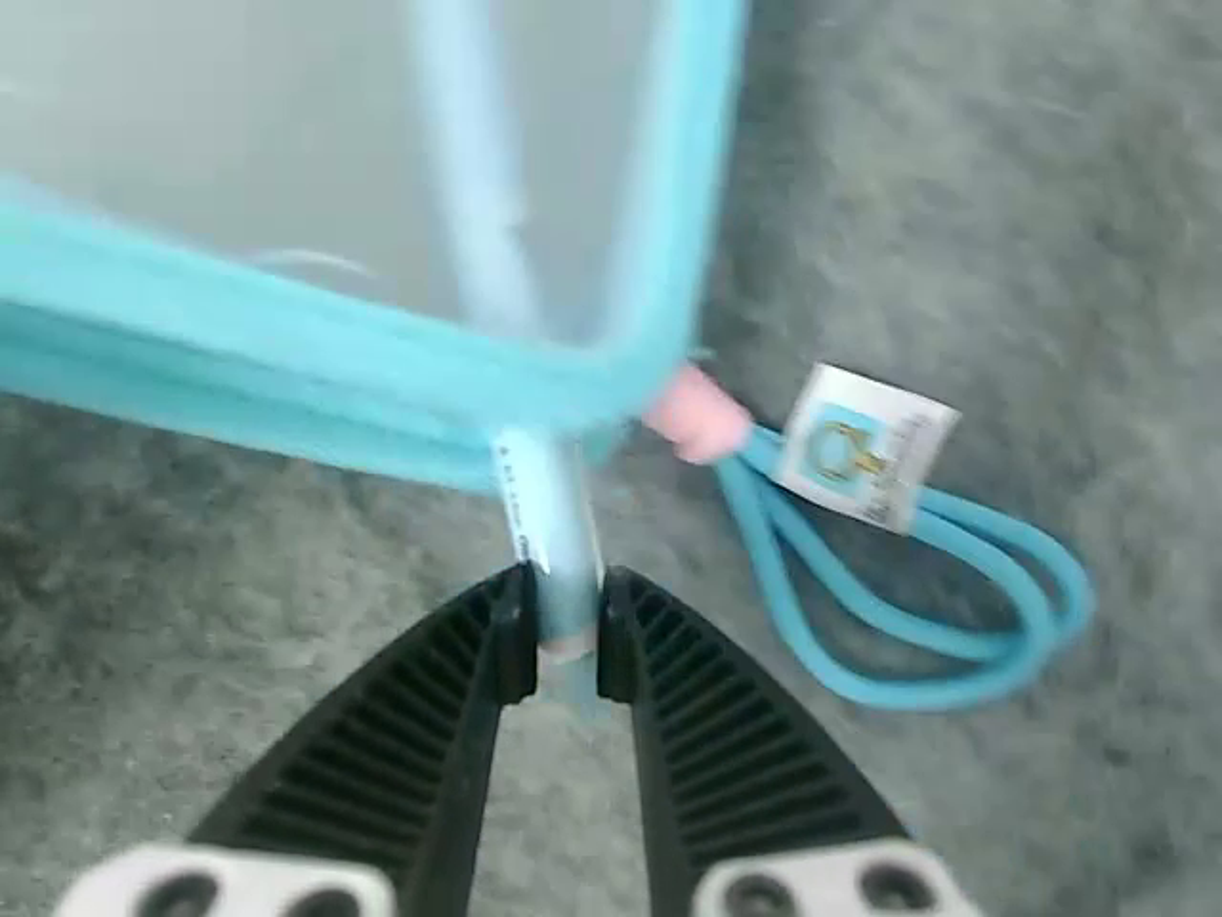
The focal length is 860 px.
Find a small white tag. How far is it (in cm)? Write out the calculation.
Location: (863, 438)
Opposite edges: (791, 418), (927, 473)
Apparent size = sqrt((927 - 791)^2 + (473 - 418)^2) = 147 px
True size: about 3.2 cm
Distance = focal length * true size / apparent size = 860 * 3.2 / 147 = 18.7 cm
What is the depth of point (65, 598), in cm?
17.8
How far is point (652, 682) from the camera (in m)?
0.11
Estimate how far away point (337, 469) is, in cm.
18.0
